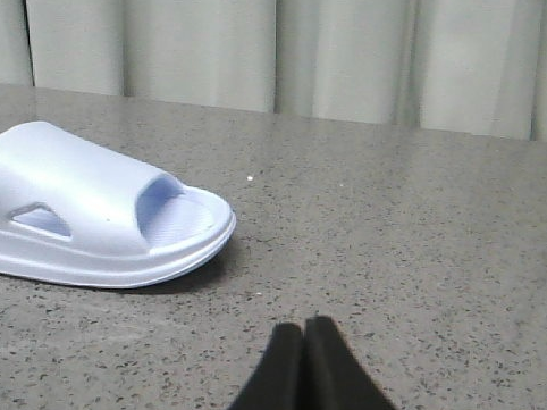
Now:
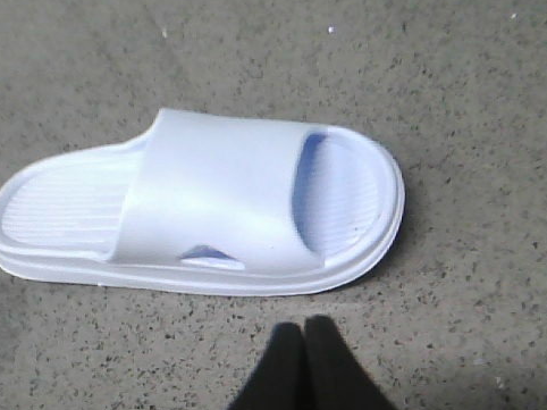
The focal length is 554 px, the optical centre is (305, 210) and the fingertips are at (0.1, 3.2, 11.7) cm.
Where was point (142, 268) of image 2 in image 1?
out of view
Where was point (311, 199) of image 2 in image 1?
[153, 222]
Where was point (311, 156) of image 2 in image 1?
[162, 204]
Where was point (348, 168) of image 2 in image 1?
[192, 210]
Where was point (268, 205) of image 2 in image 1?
[117, 192]
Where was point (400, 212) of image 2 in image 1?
[229, 231]
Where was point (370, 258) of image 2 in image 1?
[193, 257]
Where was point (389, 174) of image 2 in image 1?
[226, 211]
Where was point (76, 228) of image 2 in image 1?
out of view
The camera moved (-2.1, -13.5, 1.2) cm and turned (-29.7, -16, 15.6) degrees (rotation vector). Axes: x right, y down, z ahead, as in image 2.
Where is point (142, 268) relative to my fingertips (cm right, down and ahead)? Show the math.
Match in image 1: out of view, so can't triangulate
Estimated depth ~ 28.0 cm
Right of the camera = (x - centre x) * depth / focal length = (142 - 305) * 28.0 / 554 = -8.2 cm
Down from the camera = (y - centre y) * depth / focal length = (268 - 210) * 28.0 / 554 = 2.9 cm
From the fingertips = (right, down, depth) - fingertips = (-8.2, 2.9, 28.0) - (0.1, 3.2, 11.7) = (-8.3, -0.3, 16.3) cm
Is that point where the fingertips would close? no
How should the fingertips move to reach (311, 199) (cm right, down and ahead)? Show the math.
Match in image 1: (153, 222)
Lens distortion: small
Without the rotation = (153, 222) rotated by (29.7, 16, -15.6) degrees = (272, -58)
Shift in y = -58 - 199 = -257 px
Pixels from centre = -58 - 210 = -268 px
Depth = (focal length * move down - pixels from centre * move ahead) / shift = (554 * (-13.5) - (-268) * 1.2) / (-257) = (-7479 - (-321.6)) / (-257) = -7157.4 / (-257) = 27.8 cm
Right of the camera = (x - centre x) * depth / focal length = (311 - 305) * 27.8 / 554 = 0.3 cm
Down from the camera = (y - centre y) * depth / focal length = (199 - 210) * 27.8 / 554 = -0.6 cm
From the fingertips = (right, down, depth) - fingertips = (0.3, -0.6, 27.8) - (0.1, 3.2, 11.7) = (0.2, -3.8, 16.1) cm
Is that point where the fingertips would close? no
